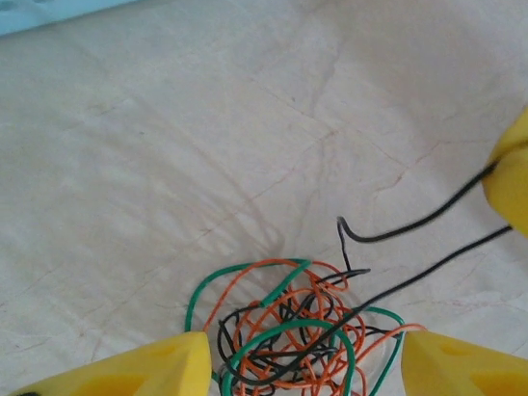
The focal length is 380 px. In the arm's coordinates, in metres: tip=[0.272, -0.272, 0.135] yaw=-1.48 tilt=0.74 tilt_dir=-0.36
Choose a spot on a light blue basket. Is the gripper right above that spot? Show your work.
Light blue basket: at (33, 0)
Where the gripper would land: (224, 316)
Error right in the picture ≈ -0.094 m
Error up in the picture ≈ 0.139 m
Picture right, in the arm's axes = (cos(yaw), sin(yaw)) = (cos(-1.48), sin(-1.48)) = (0.091, -0.996)
Picture up, in the arm's axes = (-sin(yaw), cos(yaw)) = (0.996, 0.091)
Move = error right × picture right + error up × picture up = -0.094 × (0.091, -0.996) + 0.139 × (0.996, 0.091) = (0.130, 0.106) m
Target = tip + move = (0.272, -0.272) + (0.130, 0.106) = (0.402, -0.166) m
Length of the move = √(0.130² + 0.106²) = 0.168 m
Lined up (within 0.02 m)? 0.168 ≥ 0.02, so no
